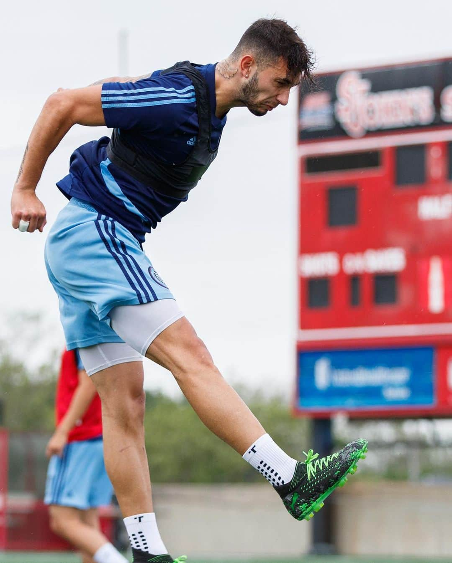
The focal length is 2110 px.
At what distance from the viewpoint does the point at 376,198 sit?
28.3 m

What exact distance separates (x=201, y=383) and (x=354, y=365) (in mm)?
21947

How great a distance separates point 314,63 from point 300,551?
103 feet

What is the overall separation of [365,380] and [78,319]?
69.5 ft

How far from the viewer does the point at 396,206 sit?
27812mm

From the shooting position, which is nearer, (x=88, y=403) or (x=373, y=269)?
(x=88, y=403)

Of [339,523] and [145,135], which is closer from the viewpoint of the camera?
[145,135]

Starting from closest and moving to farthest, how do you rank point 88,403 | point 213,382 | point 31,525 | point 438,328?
point 213,382 → point 88,403 → point 438,328 → point 31,525

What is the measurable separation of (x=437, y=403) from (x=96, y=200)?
19963mm

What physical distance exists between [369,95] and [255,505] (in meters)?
14.5

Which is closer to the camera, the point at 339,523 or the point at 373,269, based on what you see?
the point at 373,269

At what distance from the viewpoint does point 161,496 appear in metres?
45.9

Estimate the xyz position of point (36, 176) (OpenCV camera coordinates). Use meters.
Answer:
(-0.66, -0.37, 7.33)

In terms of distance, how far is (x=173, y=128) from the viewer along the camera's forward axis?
718 cm

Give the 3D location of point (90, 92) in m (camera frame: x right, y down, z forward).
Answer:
(-0.45, -0.63, 7.08)

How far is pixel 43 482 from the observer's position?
1302 inches

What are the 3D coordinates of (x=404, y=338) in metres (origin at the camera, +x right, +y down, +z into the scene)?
(2.35, 0.75, 27.80)

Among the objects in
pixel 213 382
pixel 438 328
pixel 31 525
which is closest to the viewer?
pixel 213 382

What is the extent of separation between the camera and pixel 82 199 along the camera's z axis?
762 cm

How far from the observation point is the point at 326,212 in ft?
94.3

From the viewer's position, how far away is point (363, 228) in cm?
2814

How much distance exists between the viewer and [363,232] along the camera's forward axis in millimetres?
28125

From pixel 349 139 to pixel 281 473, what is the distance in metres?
22.8
